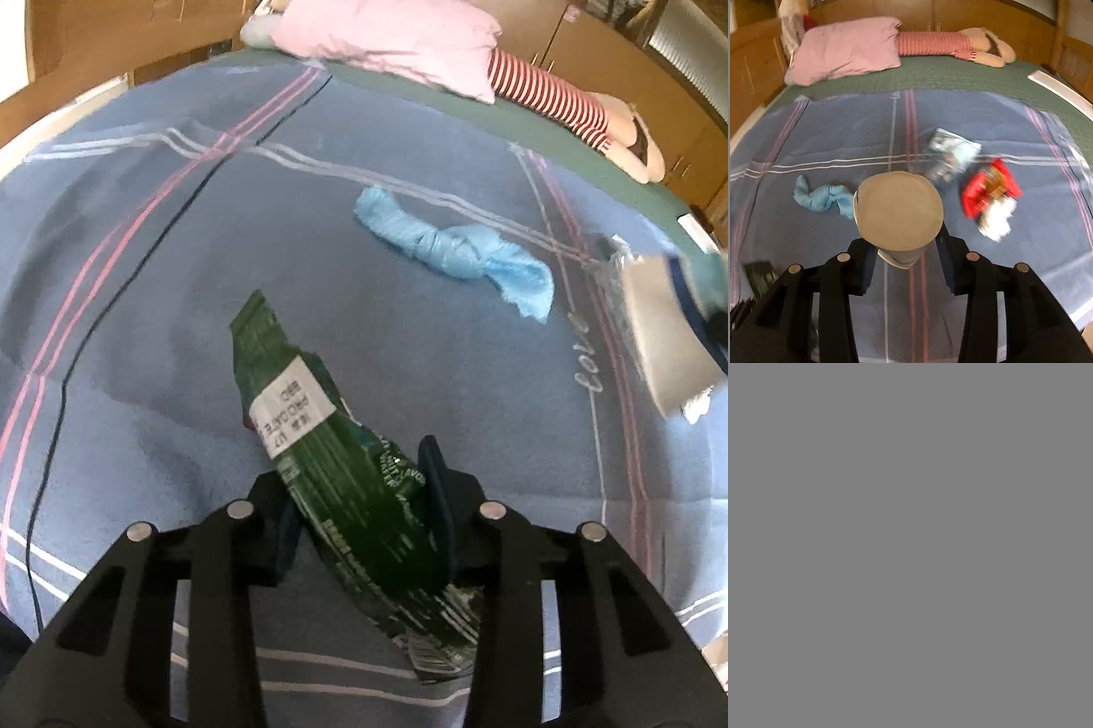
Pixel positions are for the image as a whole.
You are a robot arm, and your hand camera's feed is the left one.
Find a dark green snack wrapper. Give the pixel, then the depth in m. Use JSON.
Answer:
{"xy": [318, 437], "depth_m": 0.088}

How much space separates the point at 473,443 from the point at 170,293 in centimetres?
16.8

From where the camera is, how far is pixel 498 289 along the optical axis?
0.210 m

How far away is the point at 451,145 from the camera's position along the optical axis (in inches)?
12.95

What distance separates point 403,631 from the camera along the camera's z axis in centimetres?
7.1

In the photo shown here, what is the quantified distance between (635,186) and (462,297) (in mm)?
858

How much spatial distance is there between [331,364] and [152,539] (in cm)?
11.0

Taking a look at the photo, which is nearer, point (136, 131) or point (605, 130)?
point (136, 131)

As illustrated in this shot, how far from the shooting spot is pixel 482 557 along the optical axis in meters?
0.064

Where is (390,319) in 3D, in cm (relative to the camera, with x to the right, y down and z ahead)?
(1.4, -2.3, 17.8)

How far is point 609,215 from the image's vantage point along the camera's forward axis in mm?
365

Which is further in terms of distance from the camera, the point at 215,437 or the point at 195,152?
the point at 195,152

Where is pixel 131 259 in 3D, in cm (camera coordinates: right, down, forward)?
(-13.5, -6.1, 16.0)

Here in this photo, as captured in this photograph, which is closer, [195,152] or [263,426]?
[263,426]

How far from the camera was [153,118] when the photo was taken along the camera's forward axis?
0.816 feet

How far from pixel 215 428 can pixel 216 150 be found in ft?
0.782

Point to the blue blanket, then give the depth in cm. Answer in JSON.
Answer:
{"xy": [127, 348], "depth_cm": 13.5}

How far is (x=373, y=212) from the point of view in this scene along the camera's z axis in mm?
212

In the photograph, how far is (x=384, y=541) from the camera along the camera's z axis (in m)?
0.077

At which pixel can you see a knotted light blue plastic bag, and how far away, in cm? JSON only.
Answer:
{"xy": [458, 252], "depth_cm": 18.8}
